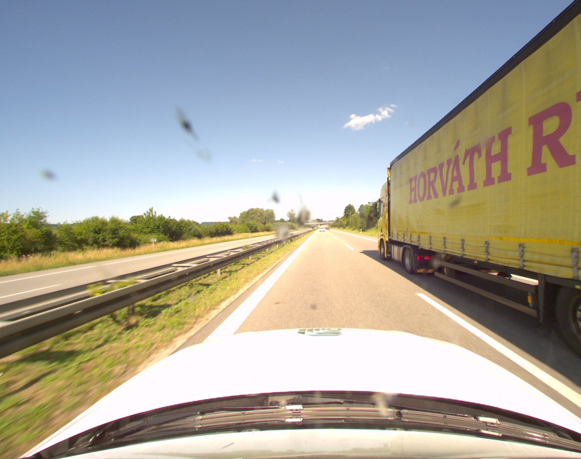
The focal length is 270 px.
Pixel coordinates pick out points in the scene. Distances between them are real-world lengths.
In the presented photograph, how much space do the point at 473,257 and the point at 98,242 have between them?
123 ft

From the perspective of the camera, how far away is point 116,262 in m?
17.7

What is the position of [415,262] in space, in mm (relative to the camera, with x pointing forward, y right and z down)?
(7664, 3713, 962)

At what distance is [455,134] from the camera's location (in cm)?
539

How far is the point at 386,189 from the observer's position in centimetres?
1159

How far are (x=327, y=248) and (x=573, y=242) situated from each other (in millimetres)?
16445

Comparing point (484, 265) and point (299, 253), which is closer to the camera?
point (484, 265)

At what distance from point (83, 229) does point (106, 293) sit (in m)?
34.1

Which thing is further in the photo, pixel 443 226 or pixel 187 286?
pixel 187 286

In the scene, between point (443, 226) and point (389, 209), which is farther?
point (389, 209)

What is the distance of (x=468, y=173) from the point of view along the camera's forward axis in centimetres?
486

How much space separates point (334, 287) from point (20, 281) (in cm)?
1266

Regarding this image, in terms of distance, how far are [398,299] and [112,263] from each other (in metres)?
17.2

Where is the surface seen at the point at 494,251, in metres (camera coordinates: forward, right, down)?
(4.03, 3.25, 0.36)

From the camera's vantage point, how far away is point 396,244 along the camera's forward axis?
10211 mm

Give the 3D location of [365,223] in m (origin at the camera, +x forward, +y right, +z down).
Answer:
(71.19, 20.40, -1.45)

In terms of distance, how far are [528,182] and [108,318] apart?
662 centimetres

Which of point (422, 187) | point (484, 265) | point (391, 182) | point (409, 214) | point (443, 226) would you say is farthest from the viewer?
point (391, 182)

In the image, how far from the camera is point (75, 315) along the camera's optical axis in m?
3.51

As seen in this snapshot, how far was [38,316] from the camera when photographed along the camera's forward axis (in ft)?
9.85

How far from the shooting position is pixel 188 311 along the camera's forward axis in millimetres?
5175

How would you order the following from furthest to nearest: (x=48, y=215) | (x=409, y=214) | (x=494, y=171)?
(x=48, y=215) > (x=409, y=214) > (x=494, y=171)

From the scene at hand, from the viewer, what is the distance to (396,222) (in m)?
9.74
